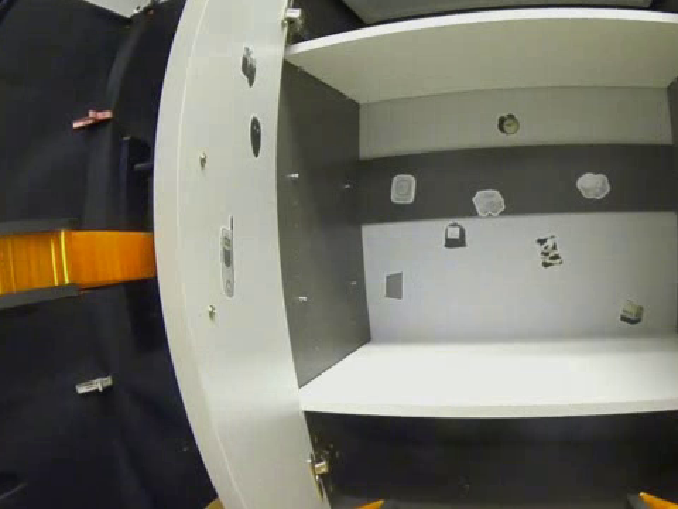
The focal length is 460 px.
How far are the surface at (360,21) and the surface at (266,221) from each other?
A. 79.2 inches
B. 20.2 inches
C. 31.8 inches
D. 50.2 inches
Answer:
B
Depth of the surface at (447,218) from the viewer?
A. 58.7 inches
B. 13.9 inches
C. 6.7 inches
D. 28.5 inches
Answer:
D
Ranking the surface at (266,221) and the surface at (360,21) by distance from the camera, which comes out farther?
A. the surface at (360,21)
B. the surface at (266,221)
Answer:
A
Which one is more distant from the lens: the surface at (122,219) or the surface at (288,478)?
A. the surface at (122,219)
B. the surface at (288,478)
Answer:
A
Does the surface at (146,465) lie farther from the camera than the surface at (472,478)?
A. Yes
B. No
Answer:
A
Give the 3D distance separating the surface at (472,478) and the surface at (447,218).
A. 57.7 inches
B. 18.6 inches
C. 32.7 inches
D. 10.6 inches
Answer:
B
